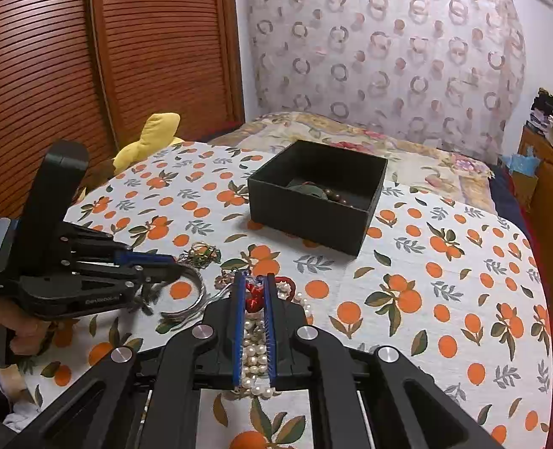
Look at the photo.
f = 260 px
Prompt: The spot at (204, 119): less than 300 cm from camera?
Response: yes

